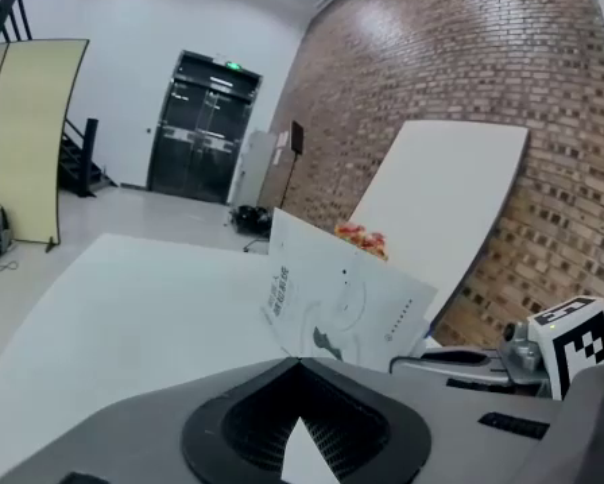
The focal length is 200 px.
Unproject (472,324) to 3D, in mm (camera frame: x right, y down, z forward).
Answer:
(929, 428, 869)

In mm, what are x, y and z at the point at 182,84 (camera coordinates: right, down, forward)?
(-2558, -3513, 3492)

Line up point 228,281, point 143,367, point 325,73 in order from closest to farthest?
point 143,367
point 228,281
point 325,73

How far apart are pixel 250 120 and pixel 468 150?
4.751 meters

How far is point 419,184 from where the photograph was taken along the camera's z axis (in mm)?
1141

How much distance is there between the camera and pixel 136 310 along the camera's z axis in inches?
9.76

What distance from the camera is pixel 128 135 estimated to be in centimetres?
330.7

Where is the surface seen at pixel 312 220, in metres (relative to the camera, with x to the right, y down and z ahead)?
(0.120, -0.257, 2.406)

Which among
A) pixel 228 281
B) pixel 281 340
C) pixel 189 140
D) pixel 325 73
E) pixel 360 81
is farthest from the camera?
pixel 189 140

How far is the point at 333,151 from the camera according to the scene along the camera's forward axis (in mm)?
2246

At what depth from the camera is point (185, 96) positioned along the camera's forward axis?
3.631m

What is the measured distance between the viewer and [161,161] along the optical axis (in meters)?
3.904

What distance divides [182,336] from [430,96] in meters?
1.991

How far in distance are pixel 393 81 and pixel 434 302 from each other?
196.5 centimetres

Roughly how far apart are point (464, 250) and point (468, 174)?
0.428 meters

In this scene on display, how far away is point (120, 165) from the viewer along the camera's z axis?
3.422 metres

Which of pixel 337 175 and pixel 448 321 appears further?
pixel 337 175

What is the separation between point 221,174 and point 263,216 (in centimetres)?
214.9

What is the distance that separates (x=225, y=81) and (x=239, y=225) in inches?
138.92

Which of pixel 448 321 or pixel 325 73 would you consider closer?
pixel 448 321

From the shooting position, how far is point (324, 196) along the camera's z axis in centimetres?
228.3

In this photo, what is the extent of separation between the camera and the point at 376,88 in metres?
1.766

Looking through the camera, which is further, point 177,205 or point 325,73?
point 177,205
